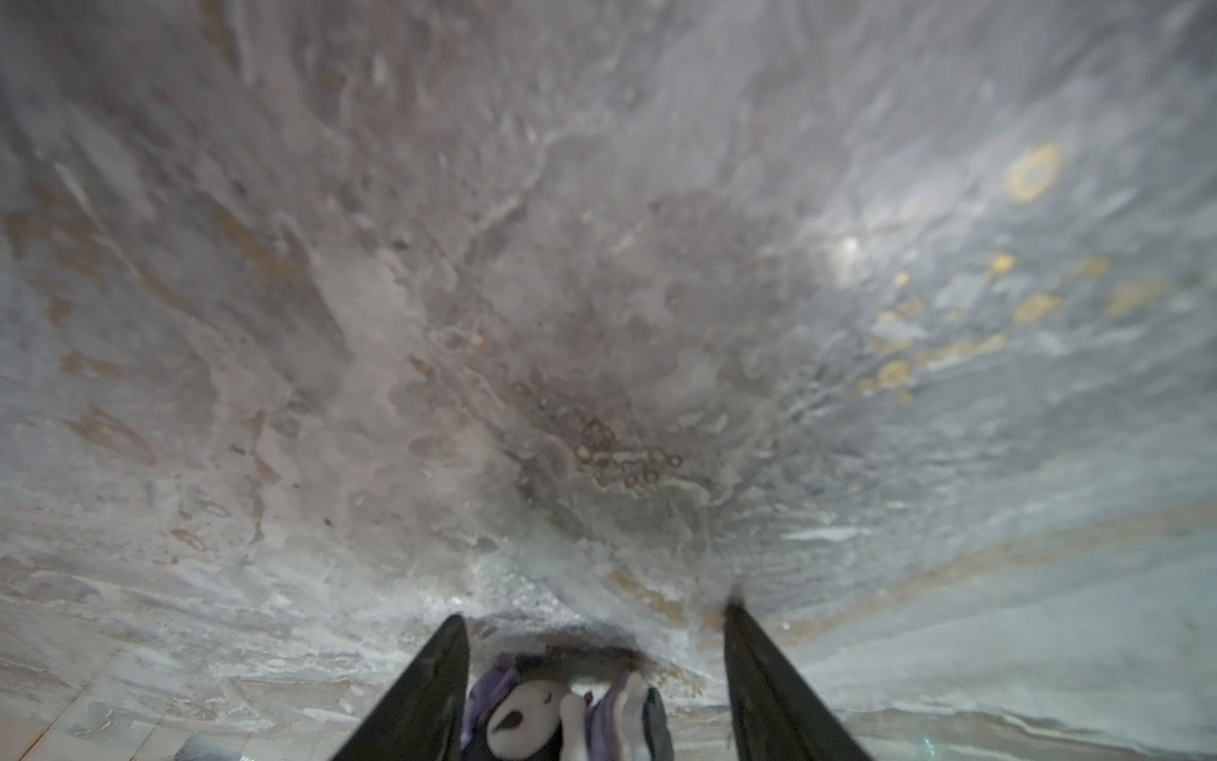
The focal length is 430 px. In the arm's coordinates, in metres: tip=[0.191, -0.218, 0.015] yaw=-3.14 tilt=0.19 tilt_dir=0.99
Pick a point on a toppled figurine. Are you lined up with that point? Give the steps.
Toppled figurine: at (546, 718)
Spot straight below the gripper: (600, 610)
Error right in the picture ~ -0.012 m
Error up in the picture ~ -0.025 m
Picture right, in the arm's axes = (cos(yaw), sin(yaw)) = (cos(-3.14), sin(-3.14)) = (-1.000, -0.002)
Picture up, in the arm's axes = (-sin(yaw), cos(yaw)) = (0.002, -1.000)
Move = error right * picture right + error up * picture up = -0.012 * (-1.000, -0.002) + (-0.025) * (0.002, -1.000) = (0.012, 0.025) m
Target = tip + move = (0.191, -0.218) + (0.012, 0.025) = (0.203, -0.193) m
Length of the move = sqrt(0.012**2 + 0.025**2) = 0.028 m
Lined up (within 0.02 m)? 0.028 >= 0.02, so no
